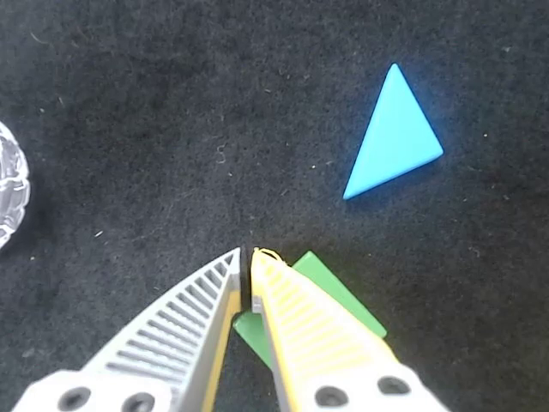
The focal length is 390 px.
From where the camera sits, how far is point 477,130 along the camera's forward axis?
0.426ft

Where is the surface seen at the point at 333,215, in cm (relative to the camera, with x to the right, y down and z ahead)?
(2.3, 0.5, 13.2)

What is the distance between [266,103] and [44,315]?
108 millimetres

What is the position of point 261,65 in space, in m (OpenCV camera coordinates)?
(-0.001, -0.048, 0.137)

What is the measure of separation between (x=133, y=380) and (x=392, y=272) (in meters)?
0.087

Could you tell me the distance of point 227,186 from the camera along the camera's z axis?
0.444ft

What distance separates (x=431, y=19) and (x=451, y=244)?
7.6 cm

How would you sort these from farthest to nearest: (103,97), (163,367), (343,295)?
(103,97) → (343,295) → (163,367)

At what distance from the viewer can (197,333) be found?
0.093 metres

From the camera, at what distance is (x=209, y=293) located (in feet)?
0.367

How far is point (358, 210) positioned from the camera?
0.131 m

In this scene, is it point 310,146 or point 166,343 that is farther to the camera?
point 310,146

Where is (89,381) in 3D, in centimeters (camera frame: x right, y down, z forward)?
(-3.3, 3.4, 7.4)

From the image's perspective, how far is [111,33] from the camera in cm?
14.3

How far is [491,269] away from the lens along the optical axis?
127 millimetres

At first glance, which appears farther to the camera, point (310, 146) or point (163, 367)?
point (310, 146)

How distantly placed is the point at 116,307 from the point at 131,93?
0.248 feet

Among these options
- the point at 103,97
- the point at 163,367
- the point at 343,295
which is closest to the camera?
the point at 163,367

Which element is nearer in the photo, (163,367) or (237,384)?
(163,367)

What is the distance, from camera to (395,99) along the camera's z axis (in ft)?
0.408

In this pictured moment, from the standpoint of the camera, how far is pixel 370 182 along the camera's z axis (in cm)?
12.3

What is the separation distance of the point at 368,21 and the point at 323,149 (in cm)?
4.7

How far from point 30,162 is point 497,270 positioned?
16.5 centimetres
